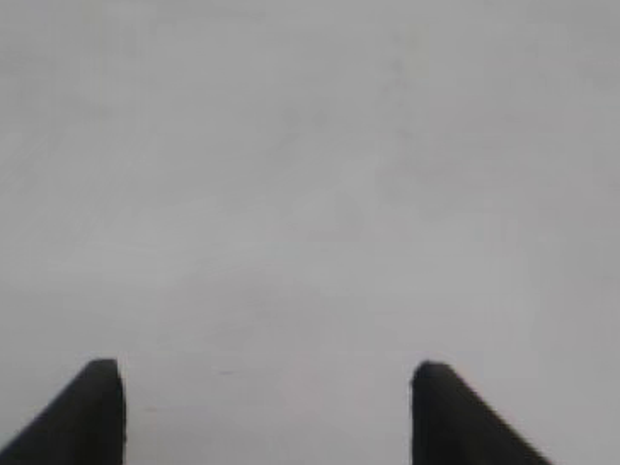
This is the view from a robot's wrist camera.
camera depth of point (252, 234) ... 43.1 cm
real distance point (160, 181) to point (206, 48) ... 11.1 cm
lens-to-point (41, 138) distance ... 46.4 cm
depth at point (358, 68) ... 51.5 cm
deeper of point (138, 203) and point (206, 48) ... Point (206, 48)
